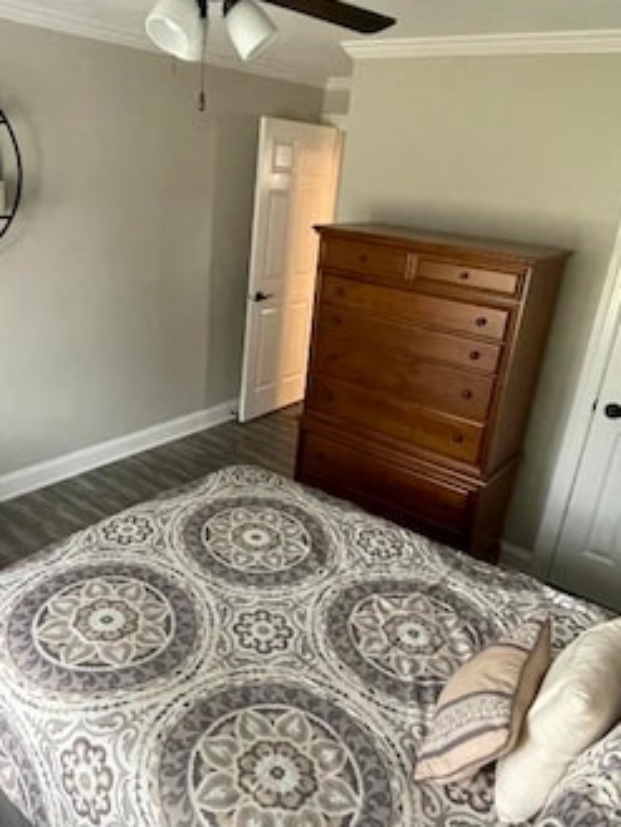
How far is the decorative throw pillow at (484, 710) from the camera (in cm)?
134.0
